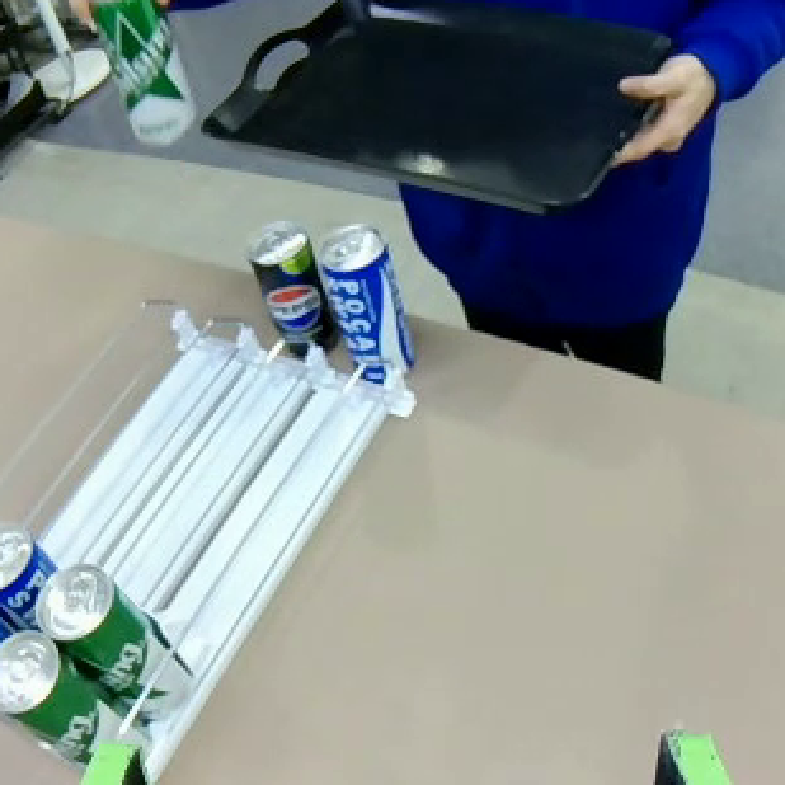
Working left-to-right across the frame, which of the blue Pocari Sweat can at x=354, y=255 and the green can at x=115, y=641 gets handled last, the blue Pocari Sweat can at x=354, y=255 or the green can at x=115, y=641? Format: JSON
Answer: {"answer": "the blue Pocari Sweat can"}
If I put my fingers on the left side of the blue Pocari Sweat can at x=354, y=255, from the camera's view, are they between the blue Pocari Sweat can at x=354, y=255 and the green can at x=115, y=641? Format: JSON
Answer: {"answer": "yes"}
